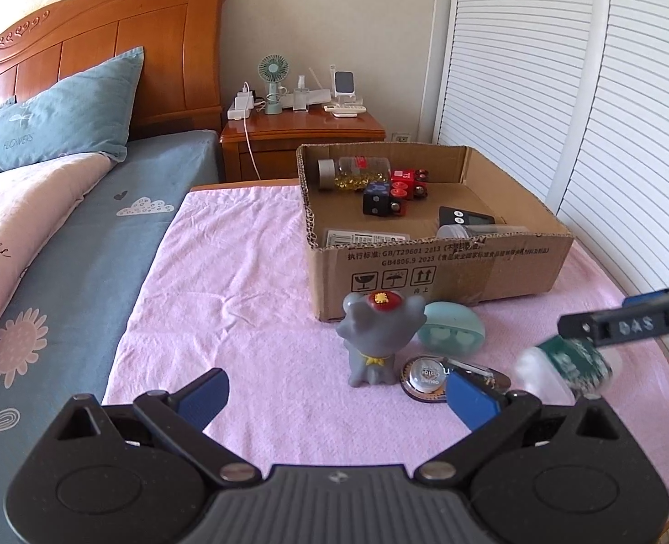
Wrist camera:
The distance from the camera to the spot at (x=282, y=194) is 0.449 meters.
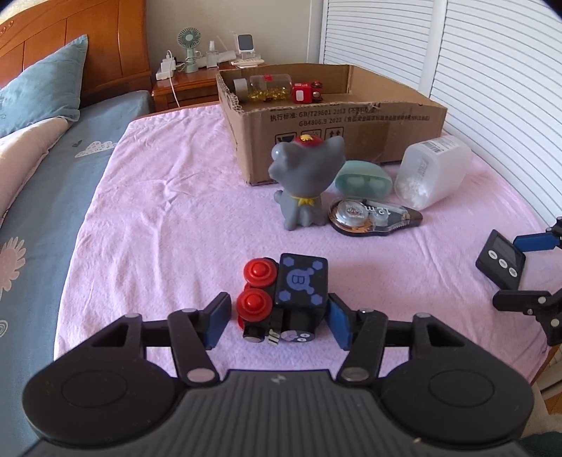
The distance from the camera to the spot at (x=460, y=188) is 0.259 meters.
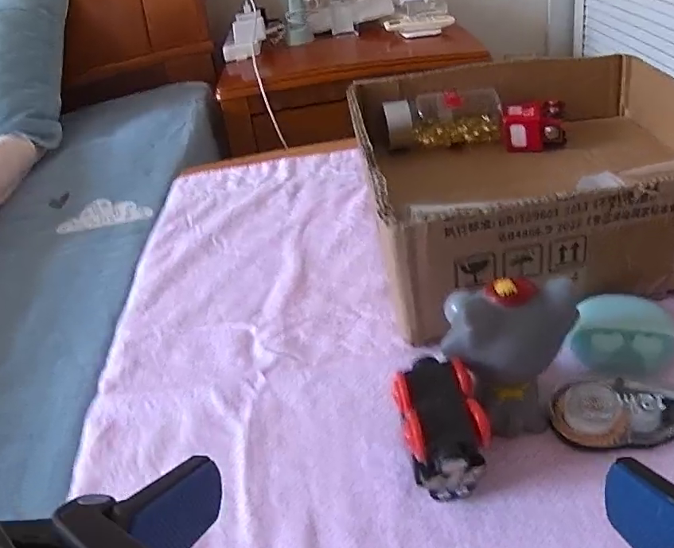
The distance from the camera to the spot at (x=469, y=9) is 1.266 meters.
